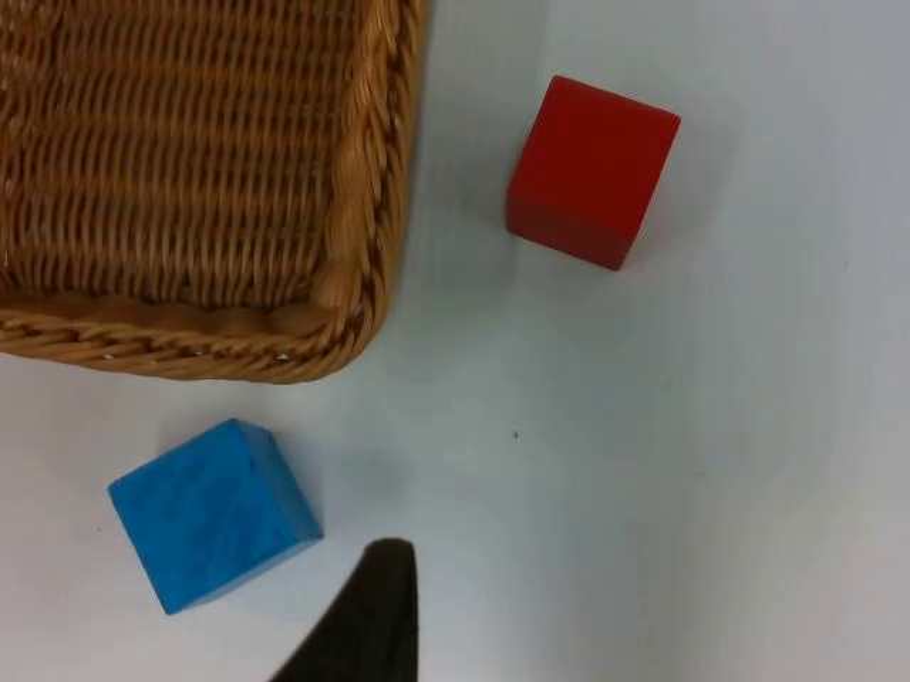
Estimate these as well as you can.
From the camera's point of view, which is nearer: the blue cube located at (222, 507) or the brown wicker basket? the blue cube
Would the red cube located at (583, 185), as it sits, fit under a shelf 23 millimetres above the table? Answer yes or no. no
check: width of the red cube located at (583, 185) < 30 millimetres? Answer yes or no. no
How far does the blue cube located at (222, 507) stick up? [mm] 48 millimetres
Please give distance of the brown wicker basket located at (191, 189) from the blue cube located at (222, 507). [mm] 133 millimetres
